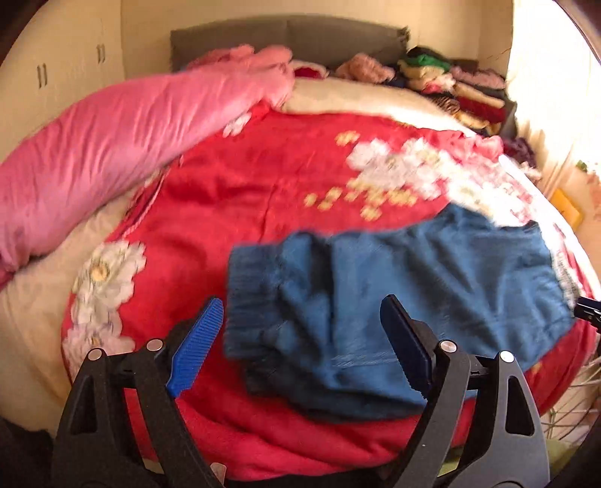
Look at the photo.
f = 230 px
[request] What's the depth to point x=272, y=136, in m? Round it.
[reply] 0.43 m
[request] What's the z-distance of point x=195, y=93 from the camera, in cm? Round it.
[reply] 39 cm
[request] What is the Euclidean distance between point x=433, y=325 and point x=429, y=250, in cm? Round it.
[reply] 8 cm
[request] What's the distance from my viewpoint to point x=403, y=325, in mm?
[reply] 82 mm
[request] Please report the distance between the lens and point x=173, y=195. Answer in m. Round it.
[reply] 0.30 m
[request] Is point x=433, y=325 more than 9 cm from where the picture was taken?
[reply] Yes
